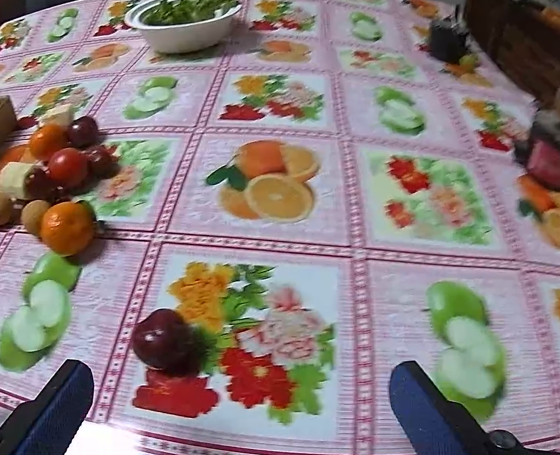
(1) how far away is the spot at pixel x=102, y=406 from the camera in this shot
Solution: 145 millimeters.
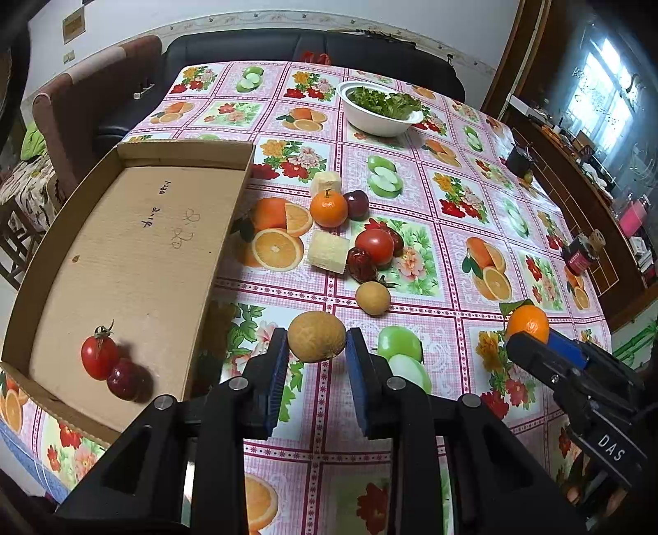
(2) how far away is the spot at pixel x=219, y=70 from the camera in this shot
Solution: 382 millimeters.
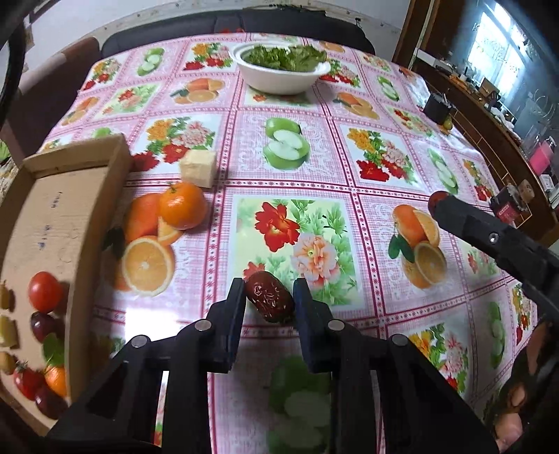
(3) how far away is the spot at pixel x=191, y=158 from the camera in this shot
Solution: 159 millimeters.
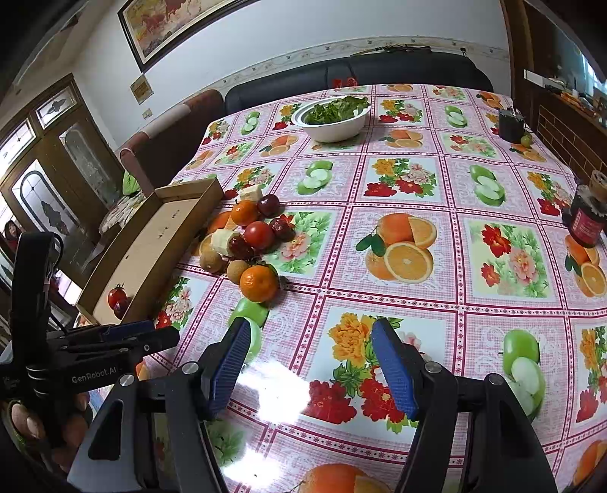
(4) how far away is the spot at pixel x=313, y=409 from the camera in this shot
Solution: 147 millimeters.
